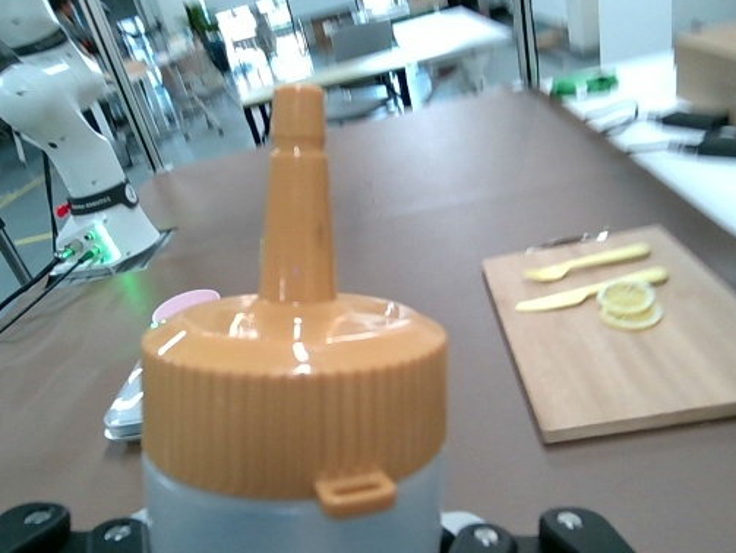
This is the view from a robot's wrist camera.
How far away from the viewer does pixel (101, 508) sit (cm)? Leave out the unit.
55.6
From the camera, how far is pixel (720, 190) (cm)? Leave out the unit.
84.4
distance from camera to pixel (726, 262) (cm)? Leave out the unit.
68.0
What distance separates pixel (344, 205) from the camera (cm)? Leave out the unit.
113.6
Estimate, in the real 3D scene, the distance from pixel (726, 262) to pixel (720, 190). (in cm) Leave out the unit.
21.9
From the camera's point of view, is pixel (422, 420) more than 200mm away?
nope
